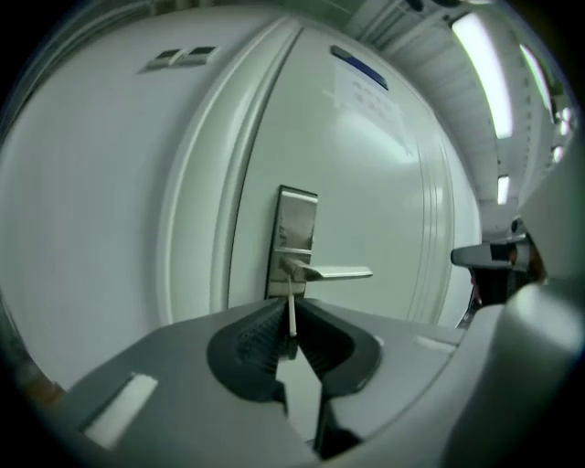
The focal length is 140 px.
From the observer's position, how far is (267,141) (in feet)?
0.699

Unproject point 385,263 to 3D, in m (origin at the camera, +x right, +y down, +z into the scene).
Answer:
(0.231, 0.074, 0.292)

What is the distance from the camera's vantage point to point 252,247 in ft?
0.690

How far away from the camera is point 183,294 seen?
0.166 m

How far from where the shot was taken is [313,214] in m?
0.230

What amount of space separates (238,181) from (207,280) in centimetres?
15.8

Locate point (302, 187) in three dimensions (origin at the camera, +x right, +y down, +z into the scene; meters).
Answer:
(0.021, -0.079, 0.231)

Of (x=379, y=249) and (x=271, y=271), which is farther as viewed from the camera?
(x=379, y=249)

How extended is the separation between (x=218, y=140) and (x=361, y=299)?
410 mm

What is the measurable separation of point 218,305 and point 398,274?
16.84 inches

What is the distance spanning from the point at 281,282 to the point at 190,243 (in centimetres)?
14.6

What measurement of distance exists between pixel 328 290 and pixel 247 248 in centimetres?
16.6

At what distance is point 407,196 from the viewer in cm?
31.8

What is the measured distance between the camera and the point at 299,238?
22.2 cm

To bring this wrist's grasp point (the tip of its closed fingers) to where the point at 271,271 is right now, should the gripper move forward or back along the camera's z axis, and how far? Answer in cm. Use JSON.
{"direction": "forward", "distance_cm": 9.4}

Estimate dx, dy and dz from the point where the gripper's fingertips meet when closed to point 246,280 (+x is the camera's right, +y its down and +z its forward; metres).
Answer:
(-0.077, 0.021, 0.096)

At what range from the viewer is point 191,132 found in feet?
0.534

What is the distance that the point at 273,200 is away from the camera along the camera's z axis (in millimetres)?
218

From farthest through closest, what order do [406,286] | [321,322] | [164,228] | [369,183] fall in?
[406,286]
[369,183]
[164,228]
[321,322]

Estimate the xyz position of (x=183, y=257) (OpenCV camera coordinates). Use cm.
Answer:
(-15.3, 3.5, 16.8)

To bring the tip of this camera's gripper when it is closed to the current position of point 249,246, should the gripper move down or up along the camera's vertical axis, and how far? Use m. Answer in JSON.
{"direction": "up", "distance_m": 0.033}

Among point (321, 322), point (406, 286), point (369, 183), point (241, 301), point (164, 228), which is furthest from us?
point (406, 286)

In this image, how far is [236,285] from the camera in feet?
0.660

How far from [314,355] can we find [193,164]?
0.261m

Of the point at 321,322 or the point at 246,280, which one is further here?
the point at 246,280

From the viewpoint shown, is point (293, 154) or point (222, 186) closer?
point (222, 186)

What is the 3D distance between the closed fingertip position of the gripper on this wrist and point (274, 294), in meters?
0.107
